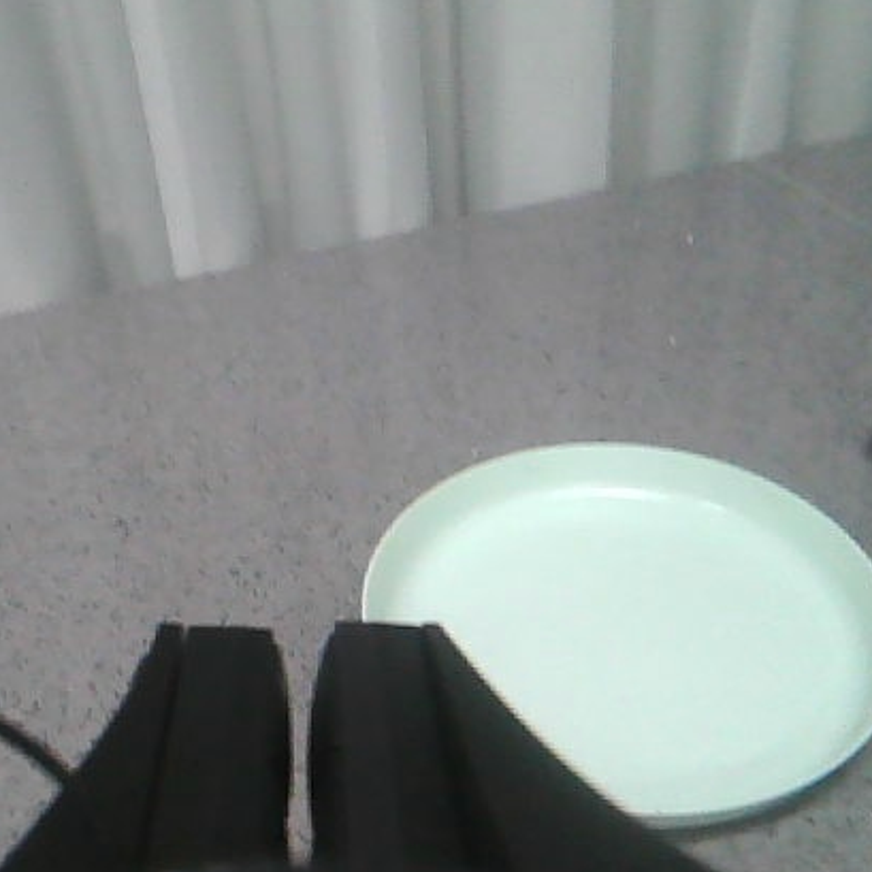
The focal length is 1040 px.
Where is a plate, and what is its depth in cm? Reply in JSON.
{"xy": [681, 625], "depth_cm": 38.9}
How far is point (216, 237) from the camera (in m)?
0.70
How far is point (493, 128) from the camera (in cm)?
70.6
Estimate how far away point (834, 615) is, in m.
0.38
